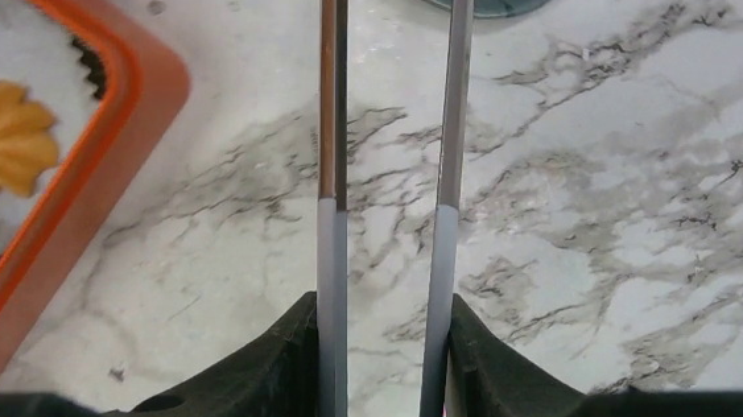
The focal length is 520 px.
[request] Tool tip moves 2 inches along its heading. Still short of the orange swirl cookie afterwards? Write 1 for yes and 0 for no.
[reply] 1
